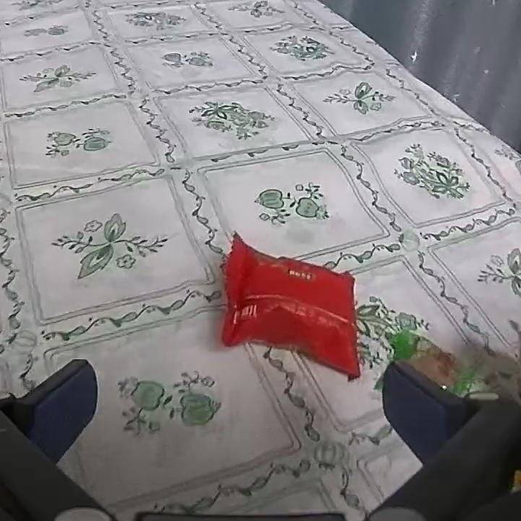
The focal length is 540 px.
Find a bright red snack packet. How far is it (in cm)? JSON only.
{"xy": [289, 312], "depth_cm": 21.2}
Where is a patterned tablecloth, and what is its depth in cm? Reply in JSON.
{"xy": [81, 156], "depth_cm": 30.4}
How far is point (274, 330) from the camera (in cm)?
21.4
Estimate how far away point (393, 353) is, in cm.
23.4
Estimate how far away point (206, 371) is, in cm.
21.7
